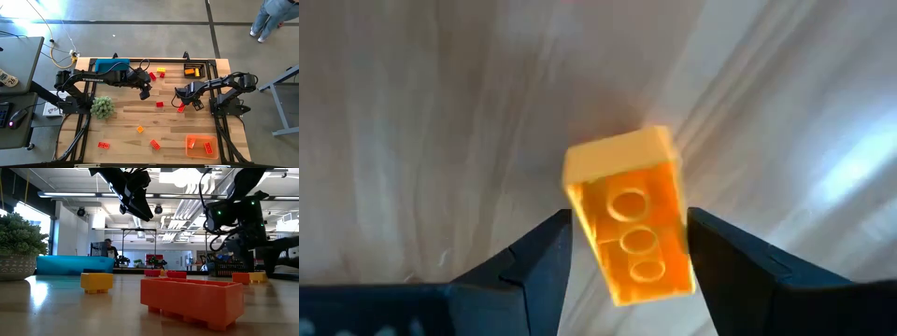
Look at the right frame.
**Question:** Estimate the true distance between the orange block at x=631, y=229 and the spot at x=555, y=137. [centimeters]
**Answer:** 4.0 cm

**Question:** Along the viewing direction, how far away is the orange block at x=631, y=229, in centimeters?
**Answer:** 9.7 cm

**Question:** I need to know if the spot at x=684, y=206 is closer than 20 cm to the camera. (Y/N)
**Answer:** Y

